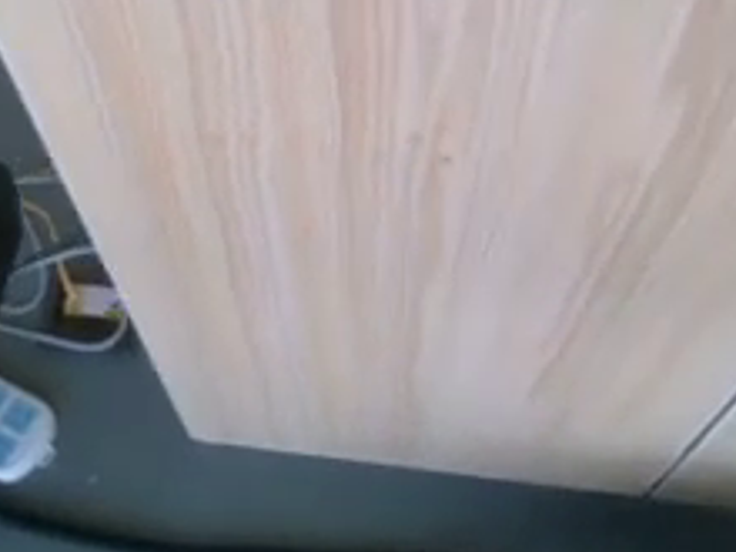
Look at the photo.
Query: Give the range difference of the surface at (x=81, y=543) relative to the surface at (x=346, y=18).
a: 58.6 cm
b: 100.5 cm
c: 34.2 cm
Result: a
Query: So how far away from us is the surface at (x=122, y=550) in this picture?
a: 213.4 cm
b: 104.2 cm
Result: b
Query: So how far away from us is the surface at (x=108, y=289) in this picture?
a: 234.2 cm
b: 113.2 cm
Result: b
